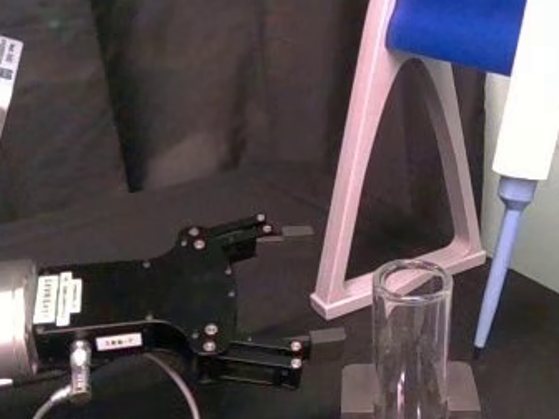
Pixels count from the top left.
Say the depth of point (476, 276).
A: 9 cm B: 17 cm C: 31 cm D: 58 cm
Answer:
D: 58 cm
Checking: how far is point (551, 346) from point (476, 276)?
A: 28 cm B: 18 cm C: 12 cm D: 43 cm
Answer:
C: 12 cm
What depth does the camera see point (551, 346) at?
A: 73 cm B: 47 cm
Answer:
B: 47 cm
Can you estimate how far point (87, 364) is from point (386, 123)?
A: 45 cm B: 66 cm
Answer:
B: 66 cm
Which is the more distant of point (386, 123) and point (203, 65)?
A: point (203, 65) B: point (386, 123)
Answer:
B: point (386, 123)
Now find how far point (225, 353) is from point (203, 65).
A: 80 cm B: 33 cm C: 124 cm D: 51 cm
Answer:
D: 51 cm
Quick one: point (34, 192) nearer the lens than point (87, 364)?
A: No B: Yes
Answer:
A: No
Along the viewing direction, how far away is point (225, 353)?
A: 33 cm B: 16 cm
Answer:
A: 33 cm
